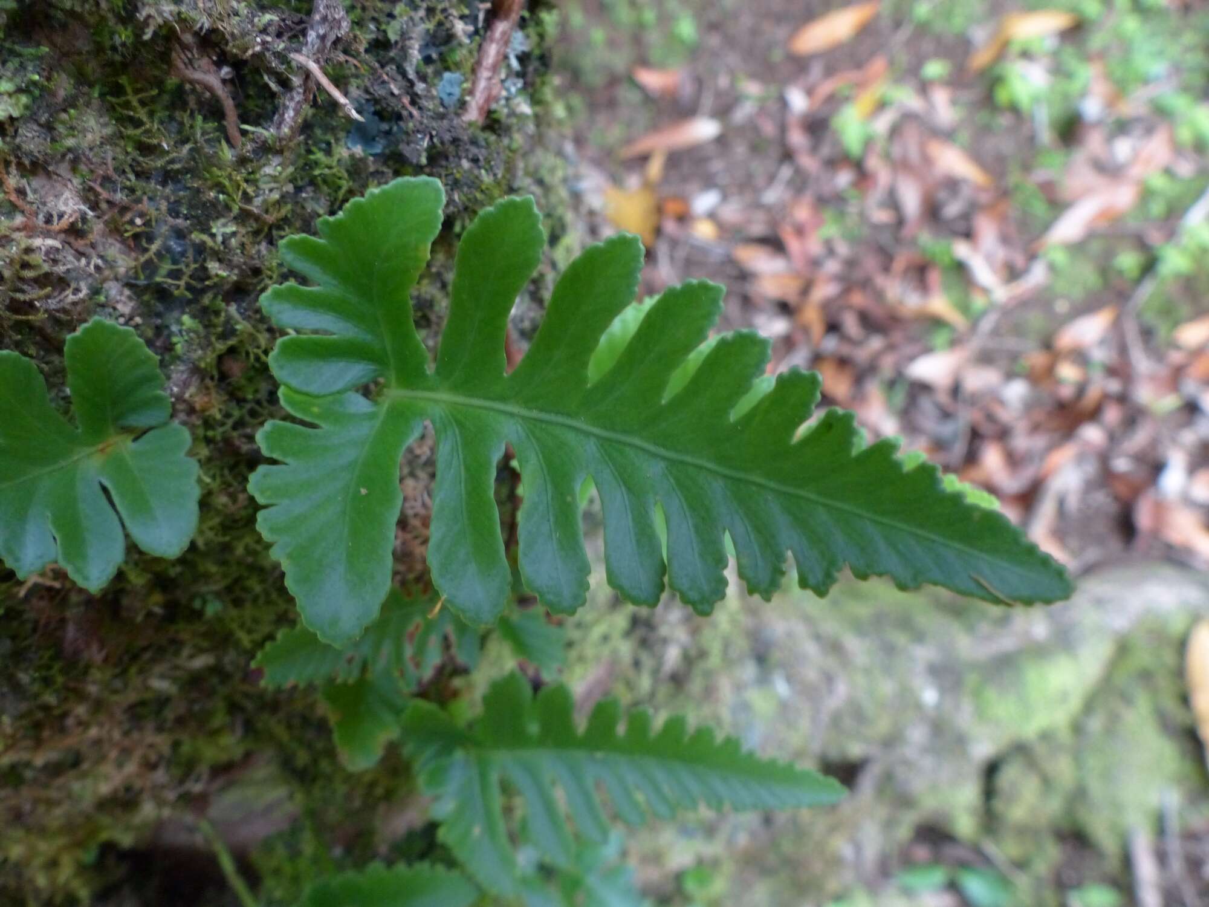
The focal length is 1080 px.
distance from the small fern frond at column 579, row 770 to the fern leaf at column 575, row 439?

Measured in 3D, the distance from the small fern frond at column 579, row 770 to the fern leaf at column 575, row 439 is 8.5 cm.

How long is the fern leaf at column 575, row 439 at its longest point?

The estimate for the length of the fern leaf at column 575, row 439 is 12.4 cm.

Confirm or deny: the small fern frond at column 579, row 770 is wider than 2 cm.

yes

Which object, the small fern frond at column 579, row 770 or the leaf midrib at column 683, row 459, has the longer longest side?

Of the small fern frond at column 579, row 770 and the leaf midrib at column 683, row 459, the one you would call bigger is the leaf midrib.

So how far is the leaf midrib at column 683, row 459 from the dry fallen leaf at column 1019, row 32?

Between the leaf midrib at column 683, row 459 and the dry fallen leaf at column 1019, row 32, the distance is 39.8 cm.

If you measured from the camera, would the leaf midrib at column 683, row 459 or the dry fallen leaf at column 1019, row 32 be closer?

Comparing the leaf midrib at column 683, row 459 and the dry fallen leaf at column 1019, row 32, the smaller distance from the camera belongs to the leaf midrib.

